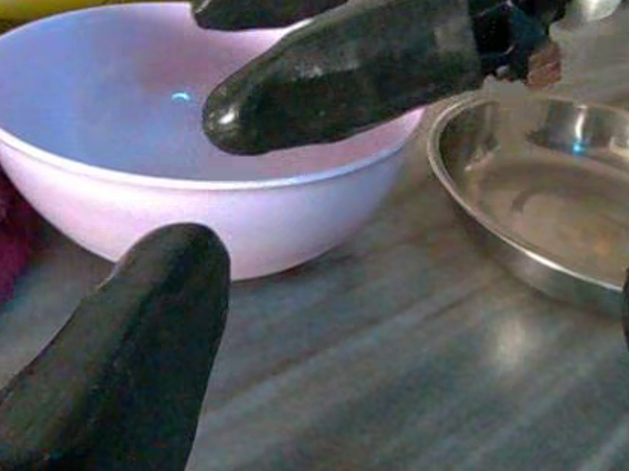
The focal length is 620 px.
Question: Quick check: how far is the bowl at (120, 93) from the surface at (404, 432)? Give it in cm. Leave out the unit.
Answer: 16.6

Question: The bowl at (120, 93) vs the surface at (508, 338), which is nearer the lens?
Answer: surface at (508, 338)

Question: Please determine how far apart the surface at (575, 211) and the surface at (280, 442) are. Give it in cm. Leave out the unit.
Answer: 17.4

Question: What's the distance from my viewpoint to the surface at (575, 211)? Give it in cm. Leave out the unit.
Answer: 26.9

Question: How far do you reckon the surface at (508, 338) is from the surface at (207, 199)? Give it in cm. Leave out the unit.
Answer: 11.8

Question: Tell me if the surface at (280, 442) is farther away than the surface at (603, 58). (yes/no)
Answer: No

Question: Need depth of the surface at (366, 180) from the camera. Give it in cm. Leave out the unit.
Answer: 17.4

